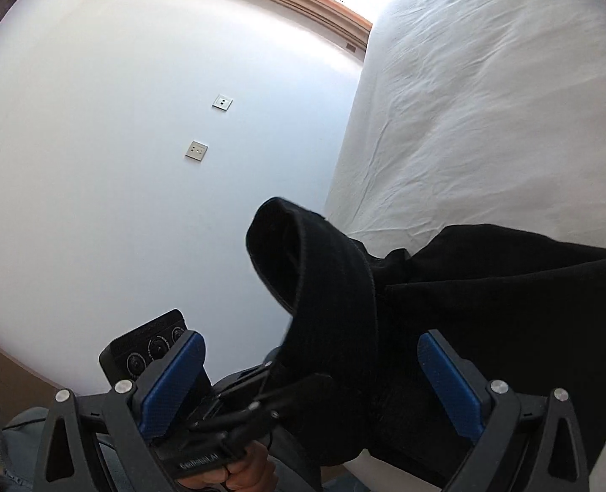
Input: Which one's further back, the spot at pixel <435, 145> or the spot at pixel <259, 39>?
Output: The spot at pixel <259, 39>
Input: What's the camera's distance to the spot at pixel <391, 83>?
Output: ~50.2 cm
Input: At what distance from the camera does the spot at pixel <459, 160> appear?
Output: ~28.6 cm
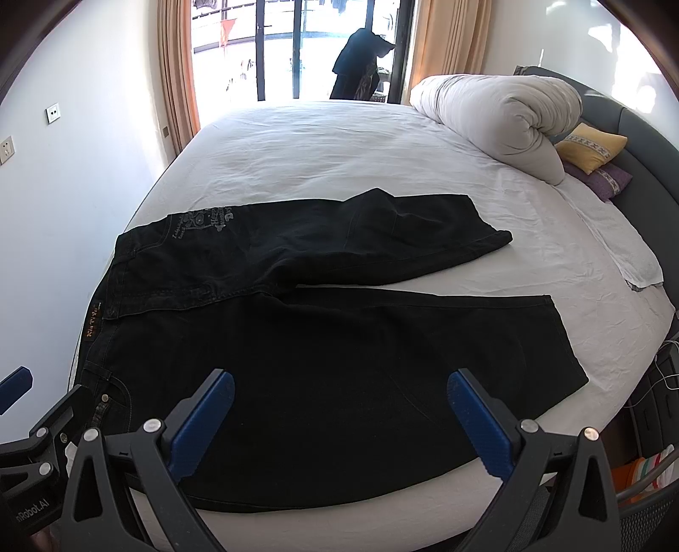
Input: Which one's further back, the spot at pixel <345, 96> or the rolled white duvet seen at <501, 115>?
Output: The spot at pixel <345, 96>
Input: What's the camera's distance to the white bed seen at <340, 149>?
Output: ~72.5 cm
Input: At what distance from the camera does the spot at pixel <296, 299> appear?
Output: ~36.5 cm
